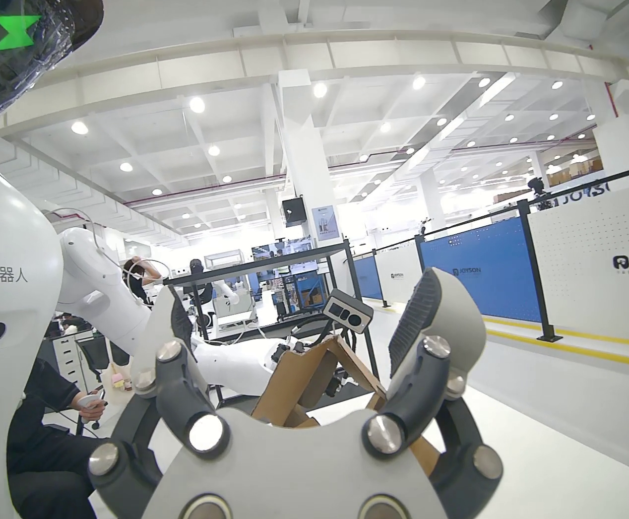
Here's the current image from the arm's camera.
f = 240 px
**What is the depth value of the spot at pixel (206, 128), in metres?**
4.04

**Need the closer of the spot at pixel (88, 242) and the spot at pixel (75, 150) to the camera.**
spot at pixel (88, 242)

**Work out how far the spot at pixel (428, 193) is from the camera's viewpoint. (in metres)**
6.32

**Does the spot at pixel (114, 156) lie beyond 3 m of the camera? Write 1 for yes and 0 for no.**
1

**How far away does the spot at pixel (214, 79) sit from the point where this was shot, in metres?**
3.12

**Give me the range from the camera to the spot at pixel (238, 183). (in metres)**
5.64

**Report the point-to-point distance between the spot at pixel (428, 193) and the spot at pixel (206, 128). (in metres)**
5.38

